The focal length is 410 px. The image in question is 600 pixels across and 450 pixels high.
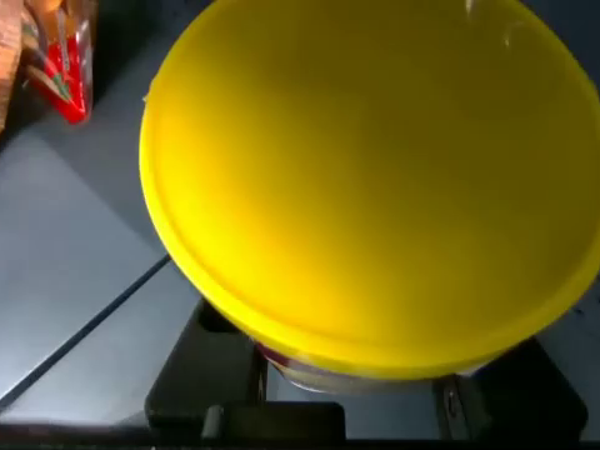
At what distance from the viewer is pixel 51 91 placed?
36.1 cm

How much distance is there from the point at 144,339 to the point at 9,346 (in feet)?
0.30

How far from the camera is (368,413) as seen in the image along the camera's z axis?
249mm

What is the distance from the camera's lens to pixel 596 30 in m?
0.16

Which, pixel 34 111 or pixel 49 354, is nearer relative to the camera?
pixel 49 354

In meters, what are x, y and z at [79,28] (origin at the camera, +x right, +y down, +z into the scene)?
(-0.175, -0.157, 0.336)

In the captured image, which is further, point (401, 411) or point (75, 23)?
point (75, 23)

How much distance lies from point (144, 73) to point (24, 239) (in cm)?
18.4

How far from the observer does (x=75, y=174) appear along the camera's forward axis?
0.35 meters

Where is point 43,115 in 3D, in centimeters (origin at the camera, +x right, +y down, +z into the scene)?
(-23.0, -9.8, 37.8)

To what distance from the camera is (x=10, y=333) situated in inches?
11.38

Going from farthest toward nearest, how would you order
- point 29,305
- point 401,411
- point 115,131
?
point 115,131 → point 29,305 → point 401,411

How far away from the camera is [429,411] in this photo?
0.818ft

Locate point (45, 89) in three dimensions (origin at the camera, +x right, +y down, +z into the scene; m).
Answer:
(-0.218, -0.116, 0.362)

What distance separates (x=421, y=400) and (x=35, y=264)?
0.942ft

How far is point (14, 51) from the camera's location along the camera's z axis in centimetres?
31.2

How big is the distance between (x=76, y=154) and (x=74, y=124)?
0.03 metres

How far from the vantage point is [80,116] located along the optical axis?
1.213 feet

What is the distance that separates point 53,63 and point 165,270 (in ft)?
0.64

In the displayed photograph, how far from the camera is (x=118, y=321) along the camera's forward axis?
0.948ft

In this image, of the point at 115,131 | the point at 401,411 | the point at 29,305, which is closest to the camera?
the point at 401,411

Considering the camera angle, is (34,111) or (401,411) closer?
(401,411)

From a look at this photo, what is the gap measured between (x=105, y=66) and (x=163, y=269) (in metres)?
0.23
